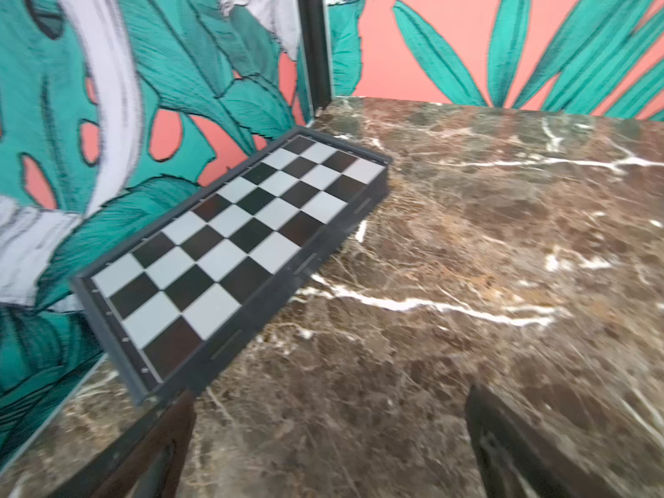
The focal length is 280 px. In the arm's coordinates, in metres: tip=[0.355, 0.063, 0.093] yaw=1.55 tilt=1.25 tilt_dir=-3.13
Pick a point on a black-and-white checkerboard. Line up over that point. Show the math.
Black-and-white checkerboard: pixel (174, 287)
Spot straight below the gripper: (341, 451)
Offset right in the picture ≈ -0.108 m
Offset up in the picture ≈ 0.082 m
Picture right, in the arm's axes = (cos(yaw), sin(yaw)) = (cos(1.55), sin(1.55)) = (0.021, 1.000)
Picture up, in the arm's axes = (-sin(yaw), cos(yaw)) = (-1.000, 0.021)
Move = offset right · picture right + offset up · picture up = -0.108 · (0.021, 1.000) + 0.082 · (-1.000, 0.021) = (-0.084, -0.106) m
New position = tip + move = (0.355, 0.063) + (-0.084, -0.106) = (0.271, -0.043) m
Distance to move = √((-0.084)² + (-0.106)²) = 0.135 m
Already lined up (within 0.02 m)? 0.135 ≥ 0.02, so no
